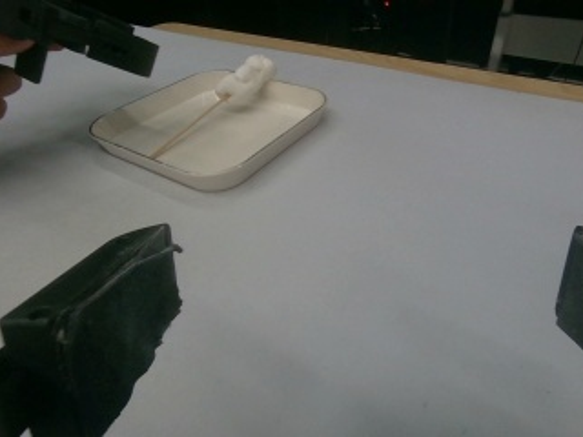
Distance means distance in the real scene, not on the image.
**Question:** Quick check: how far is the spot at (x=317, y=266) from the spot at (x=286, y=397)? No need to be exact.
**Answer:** About 7cm.

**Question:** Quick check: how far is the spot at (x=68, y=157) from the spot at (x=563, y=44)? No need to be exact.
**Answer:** About 167cm.

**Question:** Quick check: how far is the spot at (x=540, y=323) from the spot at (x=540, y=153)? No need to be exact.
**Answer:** About 16cm.

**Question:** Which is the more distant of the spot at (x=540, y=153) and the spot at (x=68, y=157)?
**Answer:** The spot at (x=68, y=157).

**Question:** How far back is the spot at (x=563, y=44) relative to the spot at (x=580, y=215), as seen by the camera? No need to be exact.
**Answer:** About 114cm.

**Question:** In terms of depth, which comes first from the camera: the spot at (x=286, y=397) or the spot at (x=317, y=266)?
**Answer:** The spot at (x=286, y=397).

